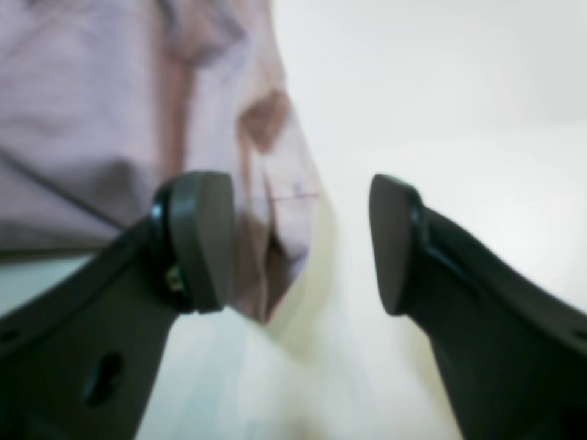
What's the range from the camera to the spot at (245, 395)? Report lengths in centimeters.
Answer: 19.4 centimeters, roughly.
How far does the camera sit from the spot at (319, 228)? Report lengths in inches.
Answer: About 7.6 inches from the camera.
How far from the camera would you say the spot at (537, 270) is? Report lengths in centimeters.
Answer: 20.8 centimeters or so.
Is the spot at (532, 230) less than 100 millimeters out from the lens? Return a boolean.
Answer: False
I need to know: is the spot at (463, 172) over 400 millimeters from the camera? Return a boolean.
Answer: False
